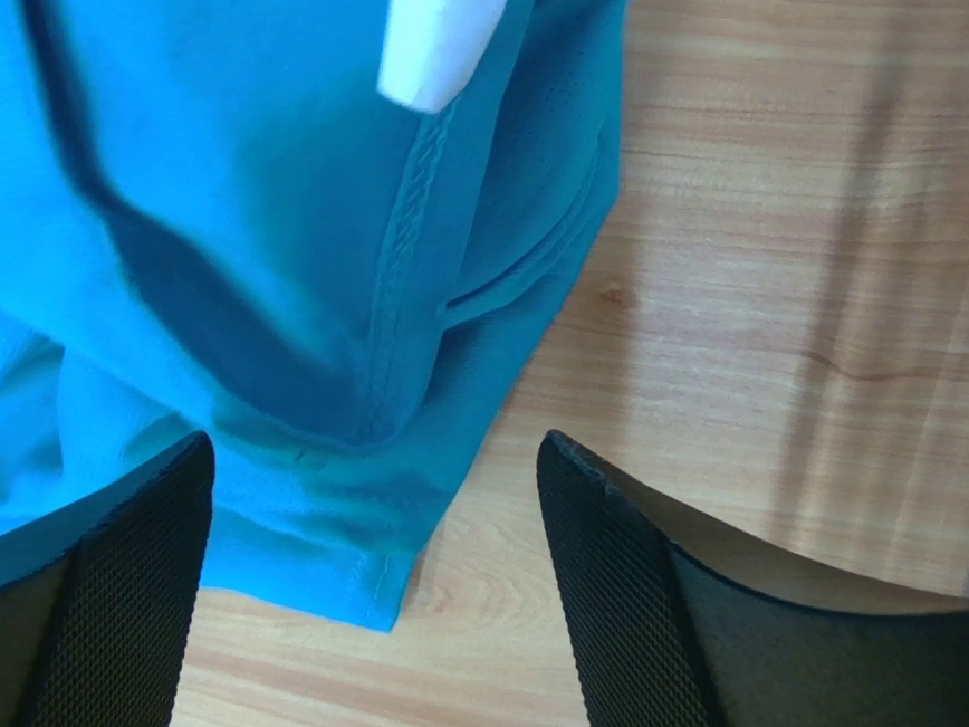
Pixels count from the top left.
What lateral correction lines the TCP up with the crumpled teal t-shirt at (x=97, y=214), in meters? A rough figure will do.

Maybe 0.06 m to the left.

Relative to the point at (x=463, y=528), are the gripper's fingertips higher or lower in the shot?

In the shot, the gripper's fingertips appear higher than the point at (x=463, y=528).

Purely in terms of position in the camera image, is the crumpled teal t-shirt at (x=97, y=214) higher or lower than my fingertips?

In the camera image, the crumpled teal t-shirt at (x=97, y=214) appears higher than the fingertips.

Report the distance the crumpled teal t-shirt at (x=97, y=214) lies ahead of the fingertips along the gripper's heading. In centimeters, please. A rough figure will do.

4 cm ahead.

